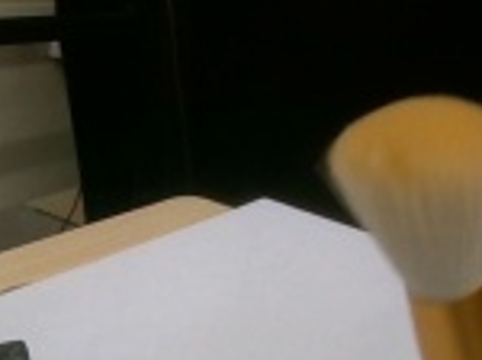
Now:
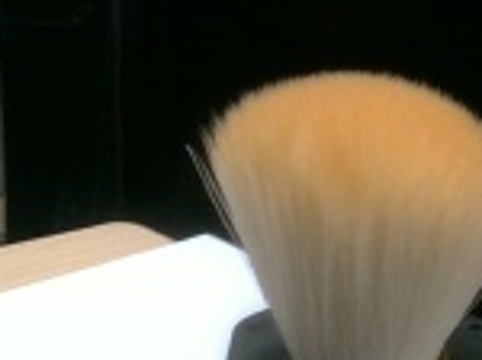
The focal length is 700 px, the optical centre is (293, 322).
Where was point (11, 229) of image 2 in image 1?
[89, 217]
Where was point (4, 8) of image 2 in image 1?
[61, 7]
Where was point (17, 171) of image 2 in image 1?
[91, 163]
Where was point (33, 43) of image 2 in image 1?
[92, 36]
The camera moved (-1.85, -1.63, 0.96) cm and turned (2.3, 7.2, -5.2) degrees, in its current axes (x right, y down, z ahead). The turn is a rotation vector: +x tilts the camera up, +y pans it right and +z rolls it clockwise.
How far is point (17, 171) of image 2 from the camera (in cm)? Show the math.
In image 1: (91, 163)
Lens distortion: small
Without the rotation = (91, 163) rotated by (-2.3, -7.2, 5.2) degrees = (9, 164)
Disparity in x = 9 - 17 = -8 px, too small to triangulate
Depth by eye ≈ 138.4 cm
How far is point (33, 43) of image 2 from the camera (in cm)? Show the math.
In image 1: (92, 36)
Lens distortion: small
Without the rotation = (92, 36) rotated by (-2.3, -7.2, 5.2) degrees = (24, 35)
Disparity in x = 24 - 33 = -9 px, too small to triangulate
Depth by eye ≈ 127.7 cm
